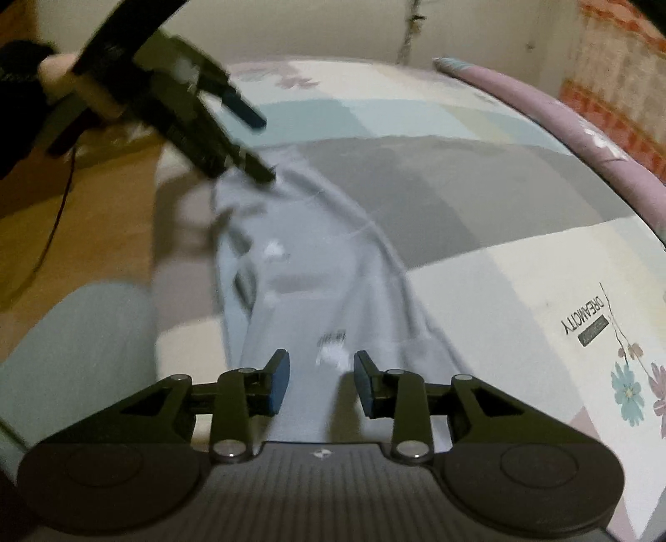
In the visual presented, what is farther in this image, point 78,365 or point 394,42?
point 394,42

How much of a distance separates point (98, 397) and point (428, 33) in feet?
6.577

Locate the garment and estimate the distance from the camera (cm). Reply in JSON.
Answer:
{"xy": [316, 271], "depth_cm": 22.3}

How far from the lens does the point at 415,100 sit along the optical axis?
0.558 meters

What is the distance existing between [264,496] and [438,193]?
1.104 ft

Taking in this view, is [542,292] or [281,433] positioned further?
[542,292]

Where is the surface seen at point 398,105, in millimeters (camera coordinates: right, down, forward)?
(149, -355, 519)

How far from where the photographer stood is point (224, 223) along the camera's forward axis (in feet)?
0.841

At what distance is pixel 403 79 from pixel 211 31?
97.5 centimetres

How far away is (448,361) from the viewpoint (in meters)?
0.184

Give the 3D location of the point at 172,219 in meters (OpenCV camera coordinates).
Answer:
(-0.139, -0.062, 0.259)

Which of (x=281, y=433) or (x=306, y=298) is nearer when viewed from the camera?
(x=281, y=433)

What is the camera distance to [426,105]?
21.65 inches

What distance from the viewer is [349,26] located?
1.146 metres

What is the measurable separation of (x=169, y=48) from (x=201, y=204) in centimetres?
15.1

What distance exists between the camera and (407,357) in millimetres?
184

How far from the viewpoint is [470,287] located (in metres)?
0.232

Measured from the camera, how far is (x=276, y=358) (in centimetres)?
12.9
